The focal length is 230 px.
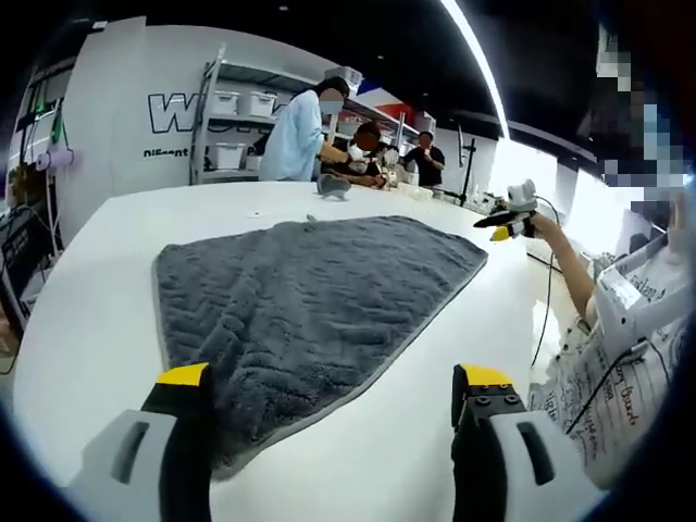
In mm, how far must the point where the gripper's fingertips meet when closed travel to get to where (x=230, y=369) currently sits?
76

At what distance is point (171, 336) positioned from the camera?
0.476 ft

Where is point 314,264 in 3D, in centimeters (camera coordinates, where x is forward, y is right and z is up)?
(30.9, -3.6, -0.2)

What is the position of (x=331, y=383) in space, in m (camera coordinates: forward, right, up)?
(0.143, -0.007, -0.083)

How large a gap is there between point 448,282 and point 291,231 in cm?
27.9

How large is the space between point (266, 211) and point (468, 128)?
20.146 ft

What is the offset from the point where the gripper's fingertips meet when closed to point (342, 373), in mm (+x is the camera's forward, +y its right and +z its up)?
(29, 3, -30)

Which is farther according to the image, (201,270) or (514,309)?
(514,309)

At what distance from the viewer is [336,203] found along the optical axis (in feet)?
2.526

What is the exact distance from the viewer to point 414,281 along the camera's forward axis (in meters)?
0.319

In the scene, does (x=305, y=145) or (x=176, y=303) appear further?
(x=305, y=145)

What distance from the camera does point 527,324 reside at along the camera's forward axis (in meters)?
0.259

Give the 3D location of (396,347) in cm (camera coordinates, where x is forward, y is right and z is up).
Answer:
(19.6, 5.0, -7.7)

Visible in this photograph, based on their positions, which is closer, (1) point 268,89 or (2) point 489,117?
(1) point 268,89

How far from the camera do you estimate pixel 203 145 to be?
1538mm

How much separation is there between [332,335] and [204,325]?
112 mm

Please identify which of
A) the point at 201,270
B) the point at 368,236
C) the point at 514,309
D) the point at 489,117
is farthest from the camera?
the point at 489,117

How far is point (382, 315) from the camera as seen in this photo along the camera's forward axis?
23.2 centimetres

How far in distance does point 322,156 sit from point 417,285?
1.258m

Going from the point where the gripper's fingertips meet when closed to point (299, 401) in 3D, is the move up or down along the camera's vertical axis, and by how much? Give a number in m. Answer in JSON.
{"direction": "down", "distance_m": 0.035}

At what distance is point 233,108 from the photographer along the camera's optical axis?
1610mm

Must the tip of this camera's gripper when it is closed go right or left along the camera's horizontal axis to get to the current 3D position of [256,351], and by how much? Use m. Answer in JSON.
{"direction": "left", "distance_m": 0.059}

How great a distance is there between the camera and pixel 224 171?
184.1 cm

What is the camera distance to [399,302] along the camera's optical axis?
10.28 inches

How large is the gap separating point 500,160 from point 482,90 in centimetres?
223.3

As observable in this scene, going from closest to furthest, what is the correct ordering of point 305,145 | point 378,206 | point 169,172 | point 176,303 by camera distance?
1. point 176,303
2. point 378,206
3. point 305,145
4. point 169,172

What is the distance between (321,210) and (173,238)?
1.353 feet
